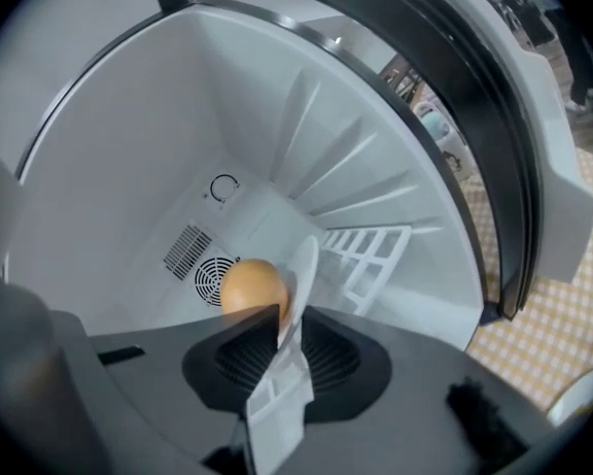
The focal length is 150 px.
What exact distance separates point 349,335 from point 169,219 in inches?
10.77

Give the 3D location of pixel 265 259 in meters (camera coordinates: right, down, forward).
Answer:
(-0.050, 0.035, 0.245)

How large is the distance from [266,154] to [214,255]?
0.551 ft

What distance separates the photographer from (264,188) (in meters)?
0.240

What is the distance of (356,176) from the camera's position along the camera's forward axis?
109mm

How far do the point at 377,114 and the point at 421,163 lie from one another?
0.036 metres

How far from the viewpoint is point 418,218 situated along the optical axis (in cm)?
10.1

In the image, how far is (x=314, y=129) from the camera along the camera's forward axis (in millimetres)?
92

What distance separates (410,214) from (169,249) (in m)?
0.312

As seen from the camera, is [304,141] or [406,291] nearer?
[304,141]

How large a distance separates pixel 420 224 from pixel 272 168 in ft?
0.554

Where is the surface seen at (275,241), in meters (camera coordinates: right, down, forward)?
(-0.034, 0.007, 0.249)

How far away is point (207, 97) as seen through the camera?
10.3cm

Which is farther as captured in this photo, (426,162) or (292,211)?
(292,211)

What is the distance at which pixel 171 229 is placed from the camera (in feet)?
0.680

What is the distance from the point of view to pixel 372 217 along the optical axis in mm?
142

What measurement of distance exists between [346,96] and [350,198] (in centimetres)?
9.0

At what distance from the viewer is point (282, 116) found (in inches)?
3.80

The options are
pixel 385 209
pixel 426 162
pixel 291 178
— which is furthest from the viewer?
pixel 291 178

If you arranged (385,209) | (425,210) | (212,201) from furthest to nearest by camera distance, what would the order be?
(212,201)
(385,209)
(425,210)

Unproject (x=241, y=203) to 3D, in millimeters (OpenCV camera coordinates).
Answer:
(-87, -54, 234)

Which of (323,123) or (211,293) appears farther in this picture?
(211,293)

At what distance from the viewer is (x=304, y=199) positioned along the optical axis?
0.209 m
